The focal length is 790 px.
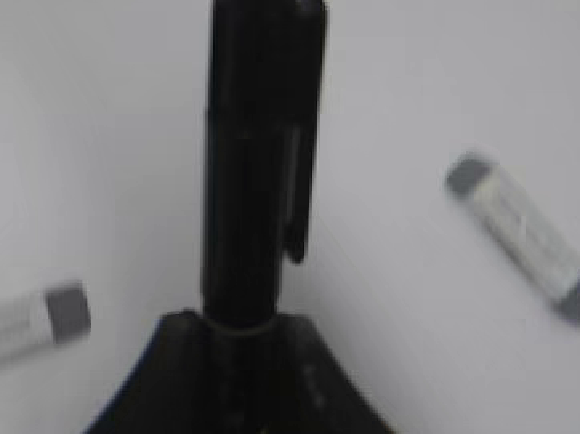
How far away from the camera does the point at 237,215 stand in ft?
0.318

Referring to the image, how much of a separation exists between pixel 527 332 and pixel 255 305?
0.658ft

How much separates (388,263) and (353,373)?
3.9 centimetres

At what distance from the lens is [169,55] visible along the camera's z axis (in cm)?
27.1

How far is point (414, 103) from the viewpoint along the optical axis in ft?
0.946

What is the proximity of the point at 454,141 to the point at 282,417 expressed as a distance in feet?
0.676

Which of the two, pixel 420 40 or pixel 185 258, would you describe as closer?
pixel 185 258

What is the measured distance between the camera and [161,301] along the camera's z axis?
26.0cm

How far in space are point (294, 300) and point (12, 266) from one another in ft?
0.308

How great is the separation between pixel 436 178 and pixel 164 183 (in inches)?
3.82

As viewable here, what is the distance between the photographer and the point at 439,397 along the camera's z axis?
0.276m

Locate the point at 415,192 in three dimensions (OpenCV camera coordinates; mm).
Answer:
(44, -9, 284)

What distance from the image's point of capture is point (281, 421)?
0.101 m

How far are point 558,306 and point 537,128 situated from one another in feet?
0.210

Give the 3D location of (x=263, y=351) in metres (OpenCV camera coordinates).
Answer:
(-0.004, 0.019, 0.112)

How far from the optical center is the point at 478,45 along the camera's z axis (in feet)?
0.974

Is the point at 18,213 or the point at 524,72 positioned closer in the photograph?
the point at 18,213

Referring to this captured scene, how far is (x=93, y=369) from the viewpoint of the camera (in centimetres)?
25.2

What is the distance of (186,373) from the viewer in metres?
0.099

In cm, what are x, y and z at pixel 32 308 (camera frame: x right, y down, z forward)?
(-8.2, 2.9, 24.9)

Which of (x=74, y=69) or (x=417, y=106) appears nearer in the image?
(x=74, y=69)
